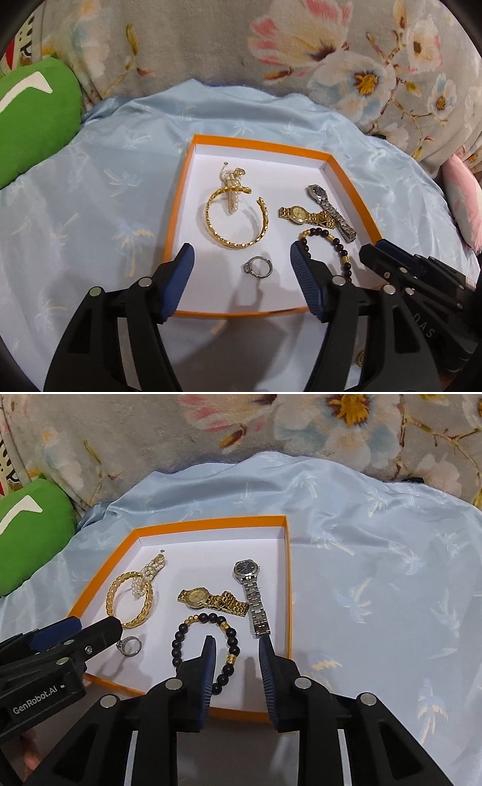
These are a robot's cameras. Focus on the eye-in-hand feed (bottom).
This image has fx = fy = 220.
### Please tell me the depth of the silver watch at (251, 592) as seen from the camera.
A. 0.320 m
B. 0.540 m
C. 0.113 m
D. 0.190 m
D.

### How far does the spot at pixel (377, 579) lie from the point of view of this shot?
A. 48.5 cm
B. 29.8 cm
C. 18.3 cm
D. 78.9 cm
C.

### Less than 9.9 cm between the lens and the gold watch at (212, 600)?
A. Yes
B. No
B.

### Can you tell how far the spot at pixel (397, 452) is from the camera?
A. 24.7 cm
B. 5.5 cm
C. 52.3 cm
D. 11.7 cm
A.

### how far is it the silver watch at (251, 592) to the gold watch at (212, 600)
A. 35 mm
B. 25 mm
A.

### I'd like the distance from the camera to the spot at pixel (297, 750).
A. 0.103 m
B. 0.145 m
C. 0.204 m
A.

